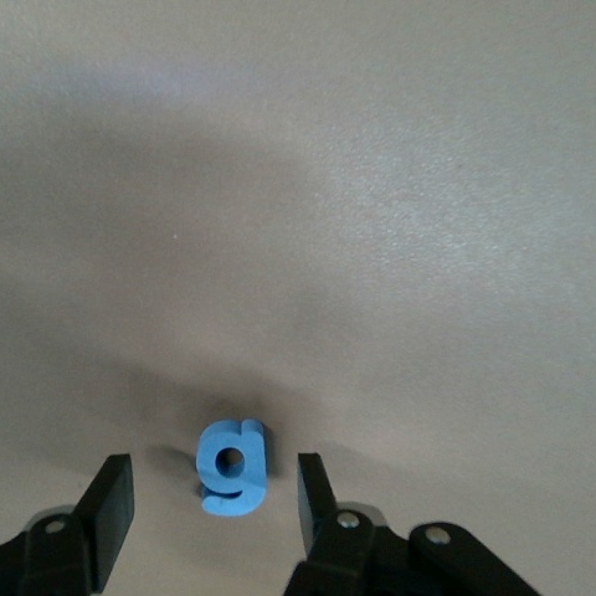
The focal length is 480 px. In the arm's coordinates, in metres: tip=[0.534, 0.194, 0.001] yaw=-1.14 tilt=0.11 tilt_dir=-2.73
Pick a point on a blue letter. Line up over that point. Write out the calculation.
Blue letter: pixel (231, 453)
Where the gripper would land: (214, 474)
Offset right in the picture ≈ 0.006 m
Offset up in the picture ≈ 0.005 m
Picture right, in the arm's axes = (cos(yaw), sin(yaw)) = (cos(-1.14), sin(-1.14)) = (0.418, -0.909)
Picture up, in the arm's axes = (-sin(yaw), cos(yaw)) = (0.909, 0.418)
Move = offset right * picture right + offset up * picture up = 0.006 * (0.418, -0.909) + 0.005 * (0.909, 0.418) = (0.007, -0.003) m
Target = tip + move = (0.534, 0.194) + (0.007, -0.003) = (0.541, 0.191) m
Distance to move = sqrt(0.007^2 + (-0.003)^2) = 0.008 m
Already lined up (within 0.02 m)? 0.008 < 0.02, so yes
